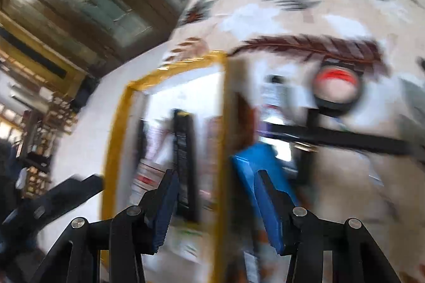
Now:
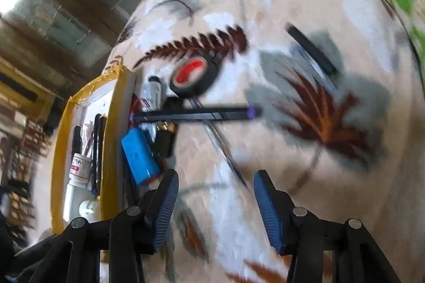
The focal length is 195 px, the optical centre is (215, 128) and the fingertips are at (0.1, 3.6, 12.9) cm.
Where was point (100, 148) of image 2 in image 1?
[189, 155]
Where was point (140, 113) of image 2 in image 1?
[278, 127]
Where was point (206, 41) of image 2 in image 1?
[340, 48]
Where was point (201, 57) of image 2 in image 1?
[341, 67]
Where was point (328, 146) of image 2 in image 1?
out of view
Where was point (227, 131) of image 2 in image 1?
[383, 164]
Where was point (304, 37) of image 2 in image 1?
out of view
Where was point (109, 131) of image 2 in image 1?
[217, 138]
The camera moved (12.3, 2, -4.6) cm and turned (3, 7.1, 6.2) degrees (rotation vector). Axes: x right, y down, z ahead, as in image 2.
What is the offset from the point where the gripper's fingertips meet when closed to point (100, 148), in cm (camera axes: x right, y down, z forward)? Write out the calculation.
Match in image 1: (189, 155)
Lens distortion: too large to triangulate
Depth ~ 26.0 cm
Right of the camera ~ -17.6 cm
Down from the camera ~ 3.0 cm
From the fingertips = (right, down, depth) - fingertips = (-17.6, 3.0, 26.0) - (0.1, 3.6, 12.9) = (-17.7, -0.6, 13.1) cm
Would the fingertips close on that exact spot? no
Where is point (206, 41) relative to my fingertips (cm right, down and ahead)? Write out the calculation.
Match in image 1: (340, 48)
Lens distortion: too large to triangulate
Depth ~ 24.5 cm
Right of the camera ~ -1.2 cm
Down from the camera ~ -11.8 cm
From the fingertips = (right, down, depth) - fingertips = (-1.2, -11.8, 24.5) - (0.1, 3.6, 12.9) = (-1.3, -15.4, 11.6) cm
Would the fingertips close on that exact spot? no
